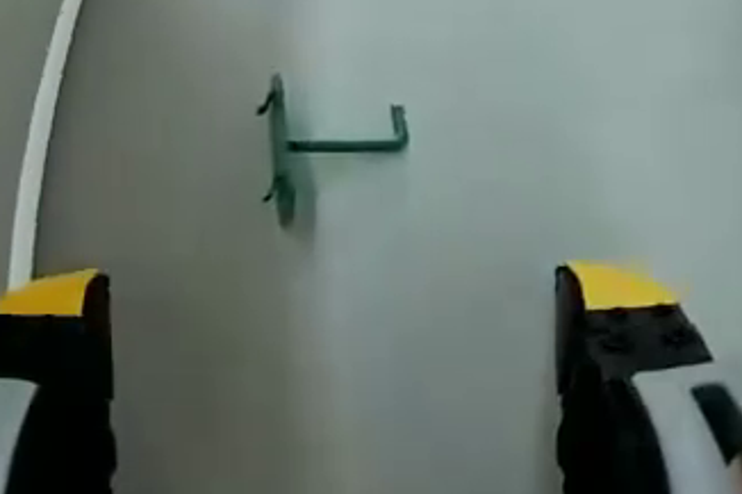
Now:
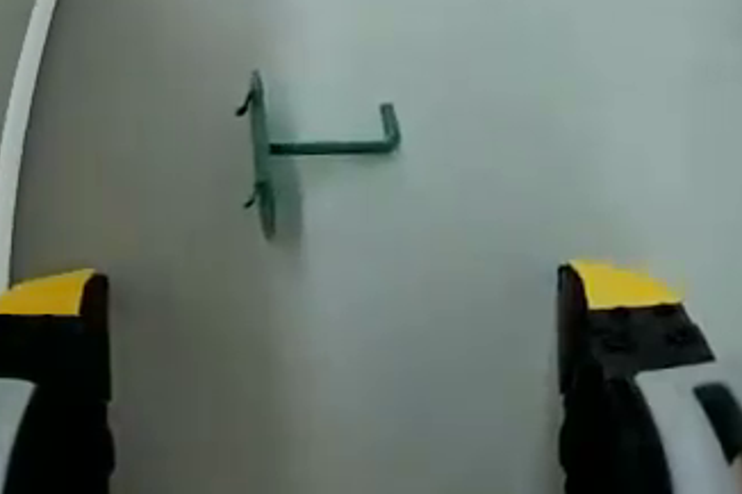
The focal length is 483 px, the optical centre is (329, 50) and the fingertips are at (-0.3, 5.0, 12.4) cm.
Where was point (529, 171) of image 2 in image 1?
[529, 176]
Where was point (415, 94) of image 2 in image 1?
[424, 97]
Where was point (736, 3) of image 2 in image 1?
[733, 16]
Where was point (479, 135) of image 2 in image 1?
[483, 138]
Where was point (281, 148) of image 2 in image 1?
[298, 145]
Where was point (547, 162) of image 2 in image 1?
[547, 168]
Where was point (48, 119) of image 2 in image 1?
[73, 121]
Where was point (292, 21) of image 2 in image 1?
[308, 26]
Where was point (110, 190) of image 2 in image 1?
[133, 187]
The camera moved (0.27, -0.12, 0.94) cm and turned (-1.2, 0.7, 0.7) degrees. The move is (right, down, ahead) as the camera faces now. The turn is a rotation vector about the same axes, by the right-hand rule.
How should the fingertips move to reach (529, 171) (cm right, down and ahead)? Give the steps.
Same point in image 1: (529, 176)
Lens distortion: too large to triangulate
Estimated depth ~ 13.2 cm
Right of the camera ~ 6.0 cm
Down from the camera ~ 3.6 cm
From the fingertips = (right, down, depth) - fingertips = (6.0, 3.6, 13.2) - (-0.3, 5.0, 12.4) = (6.3, -1.4, 0.8) cm
Between the fingers? no
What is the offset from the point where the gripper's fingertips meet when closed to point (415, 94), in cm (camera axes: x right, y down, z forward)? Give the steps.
Same point in image 1: (424, 97)
Lens distortion: small
Corrected for the turn = (424, 97) rotated by (1.2, -0.7, -0.7) degrees = (418, 86)
Disparity in y = 86 - 94 = -8 px, too small to triangulate
Estimated depth ~ 14.6 cm
Right of the camera = (x - centre x) * depth / focal length = (415 - 329) * 14.6 / 483 = 2.6 cm
Down from the camera = (y - centre y) * depth / focal length = (94 - 50) * 14.6 / 483 = 1.3 cm
From the fingertips = (right, down, depth) - fingertips = (2.6, 1.3, 14.6) - (-0.3, 5.0, 12.4) = (2.9, -3.7, 2.2) cm
Between the fingers? no
